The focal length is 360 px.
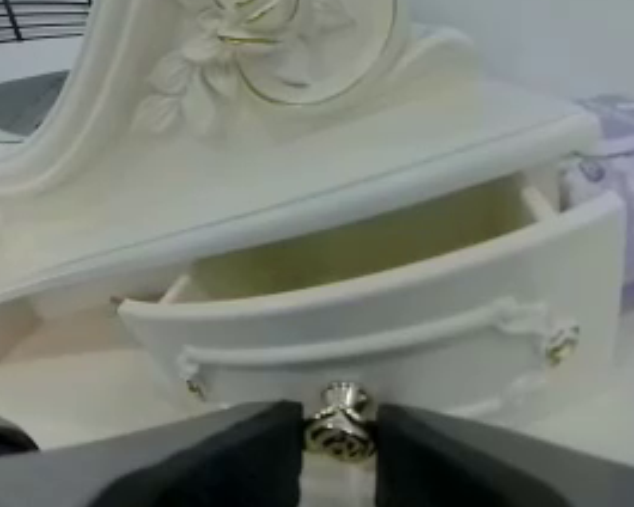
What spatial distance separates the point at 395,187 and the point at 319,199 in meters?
0.03

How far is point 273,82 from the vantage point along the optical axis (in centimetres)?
22.3

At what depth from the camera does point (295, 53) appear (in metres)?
0.21

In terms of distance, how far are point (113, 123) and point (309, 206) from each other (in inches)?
9.18

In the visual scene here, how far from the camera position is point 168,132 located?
0.863 ft

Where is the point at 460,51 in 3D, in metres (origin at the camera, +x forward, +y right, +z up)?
(0.193, 0.088, 0.125)

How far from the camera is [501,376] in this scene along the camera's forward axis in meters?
0.10

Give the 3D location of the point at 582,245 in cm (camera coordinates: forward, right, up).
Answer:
(8.9, 7.7, 0.2)

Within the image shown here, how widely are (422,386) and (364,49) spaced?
192mm

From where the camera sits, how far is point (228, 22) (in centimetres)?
19.6

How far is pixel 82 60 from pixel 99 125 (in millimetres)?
52

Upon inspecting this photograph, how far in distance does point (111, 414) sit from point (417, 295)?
222 mm

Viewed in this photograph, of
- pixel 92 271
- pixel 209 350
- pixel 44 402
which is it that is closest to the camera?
pixel 209 350

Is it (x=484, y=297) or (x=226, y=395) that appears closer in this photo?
(x=484, y=297)

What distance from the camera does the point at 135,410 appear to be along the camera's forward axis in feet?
0.69

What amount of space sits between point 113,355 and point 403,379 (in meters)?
0.27

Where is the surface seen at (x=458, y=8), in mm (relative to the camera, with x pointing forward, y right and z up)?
(193, 90, 159)

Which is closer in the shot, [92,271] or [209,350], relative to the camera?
[209,350]

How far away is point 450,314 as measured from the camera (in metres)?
0.10

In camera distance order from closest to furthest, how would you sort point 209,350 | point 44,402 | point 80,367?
point 209,350 < point 44,402 < point 80,367

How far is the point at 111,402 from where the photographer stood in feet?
0.73

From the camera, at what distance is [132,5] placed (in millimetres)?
202

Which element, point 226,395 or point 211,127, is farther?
point 211,127
